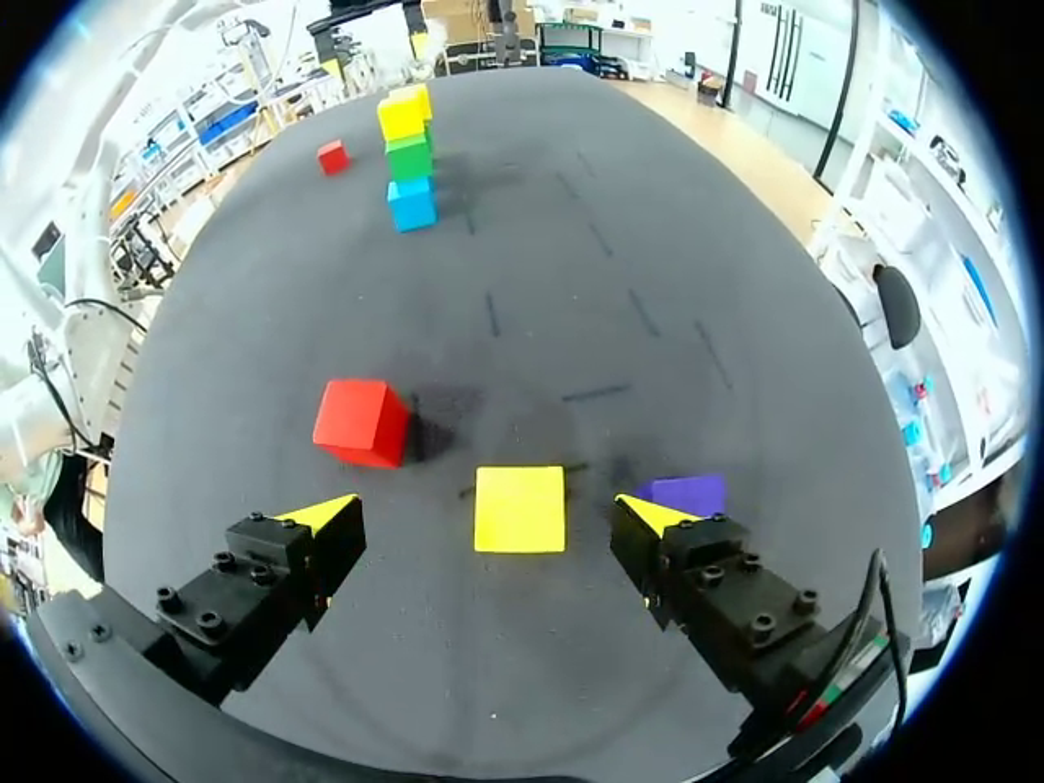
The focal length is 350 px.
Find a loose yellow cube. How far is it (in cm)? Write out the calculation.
Position in the image: (519, 508)
Opposite edges: (475, 509), (565, 509)
Size in the image = 565 - 475 = 90 px
True size: about 3.0 cm
Distance = focal length * true size / size in the image = 350 * 3.0 / 90 = 11.7 cm
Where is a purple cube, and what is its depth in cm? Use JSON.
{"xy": [685, 491], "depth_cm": 10.6}
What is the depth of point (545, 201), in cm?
23.5
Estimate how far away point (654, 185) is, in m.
0.244
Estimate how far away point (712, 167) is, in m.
0.264
